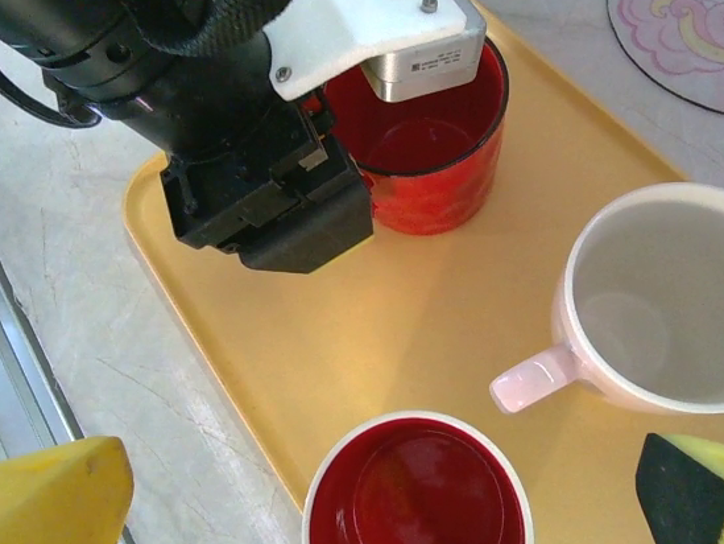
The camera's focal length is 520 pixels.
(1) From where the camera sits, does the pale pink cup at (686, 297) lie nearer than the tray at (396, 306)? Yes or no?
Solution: yes
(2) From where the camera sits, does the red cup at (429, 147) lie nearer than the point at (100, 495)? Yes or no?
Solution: no
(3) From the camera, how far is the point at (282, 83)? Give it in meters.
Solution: 0.176 m
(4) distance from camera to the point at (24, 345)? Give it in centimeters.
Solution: 33.6 cm
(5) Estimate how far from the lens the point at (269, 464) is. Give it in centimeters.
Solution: 27.1 cm
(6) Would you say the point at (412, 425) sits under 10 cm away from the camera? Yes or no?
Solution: no
